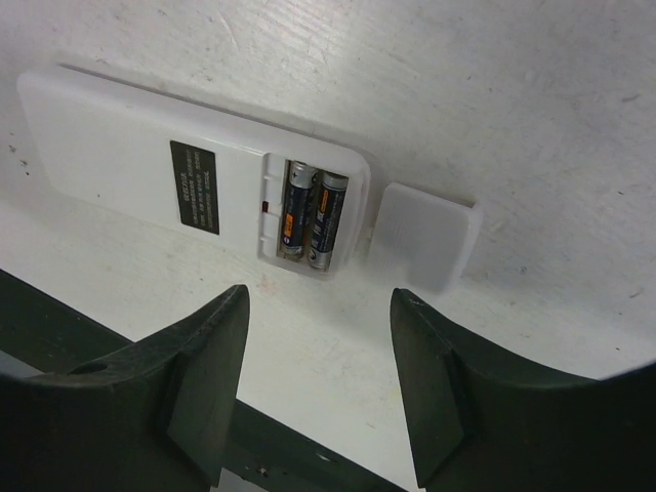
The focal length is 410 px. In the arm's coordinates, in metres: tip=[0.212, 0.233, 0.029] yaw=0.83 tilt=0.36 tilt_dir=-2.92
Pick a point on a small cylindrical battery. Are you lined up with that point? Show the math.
Small cylindrical battery: pixel (333, 183)
Going straight down, the gripper lands at: (328, 271)
Error right in the image ≈ 0.001 m
Error up in the image ≈ 0.040 m
Image right, in the arm's axes = (cos(yaw), sin(yaw)) = (cos(0.83), sin(0.83)) = (0.675, 0.738)
Image up, in the arm's axes = (-sin(yaw), cos(yaw)) = (-0.738, 0.675)
Move = error right × image right + error up × image up = 0.001 × (0.675, 0.738) + 0.040 × (-0.738, 0.675) = (-0.029, 0.028) m
Goal = tip + move = (0.212, 0.233) + (-0.029, 0.028) = (0.183, 0.261) m
Length of the move = √((-0.029)² + 0.028²) = 0.040 m
Lined up (within 0.02 m)? 0.040 ≥ 0.02, so no
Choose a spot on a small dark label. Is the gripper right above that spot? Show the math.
Small dark label: pixel (195, 164)
Going straight down, the gripper lands at: (328, 271)
Error right in the image ≈ -0.048 m
Error up in the image ≈ 0.042 m
Image right, in the arm's axes = (cos(yaw), sin(yaw)) = (cos(0.83), sin(0.83)) = (0.675, 0.738)
Image up, in the arm's axes = (-sin(yaw), cos(yaw)) = (-0.738, 0.675)
Move = error right × image right + error up × image up = -0.048 × (0.675, 0.738) + 0.042 × (-0.738, 0.675) = (-0.063, -0.007) m
Goal = tip + move = (0.212, 0.233) + (-0.063, -0.007) = (0.149, 0.226) m
Length of the move = √((-0.063)² + (-0.007)²) = 0.063 m
Lined up (within 0.02 m)? 0.063 ≥ 0.02, so no
